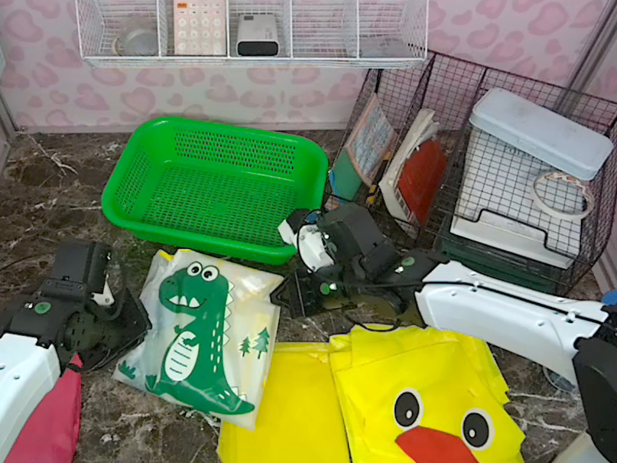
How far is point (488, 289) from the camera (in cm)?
57.2
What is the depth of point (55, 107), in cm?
123.2
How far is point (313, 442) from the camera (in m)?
0.814
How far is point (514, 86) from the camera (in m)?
0.983
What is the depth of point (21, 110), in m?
1.239
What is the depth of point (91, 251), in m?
0.651
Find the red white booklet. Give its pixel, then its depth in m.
(411, 187), 1.033 m
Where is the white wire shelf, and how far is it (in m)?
(171, 1), 0.950 m
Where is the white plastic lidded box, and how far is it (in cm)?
(525, 168), 88.7 cm
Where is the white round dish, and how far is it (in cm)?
(140, 41), 94.5 cm
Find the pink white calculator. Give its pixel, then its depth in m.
(200, 9), 0.954 m
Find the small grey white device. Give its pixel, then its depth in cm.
(256, 37), 93.7 cm
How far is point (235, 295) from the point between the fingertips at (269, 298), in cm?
5.3
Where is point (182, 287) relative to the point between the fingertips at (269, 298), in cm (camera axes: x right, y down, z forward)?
-13.0, -1.6, 0.5
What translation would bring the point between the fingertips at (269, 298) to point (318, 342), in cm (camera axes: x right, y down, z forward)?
8.1, 8.5, 6.7
